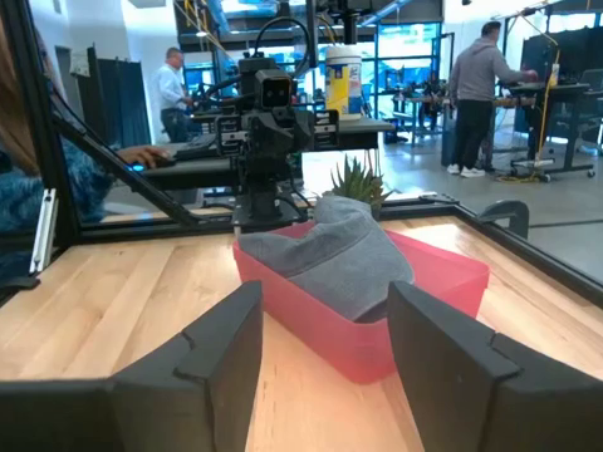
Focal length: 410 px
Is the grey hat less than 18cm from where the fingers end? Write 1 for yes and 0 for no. 0
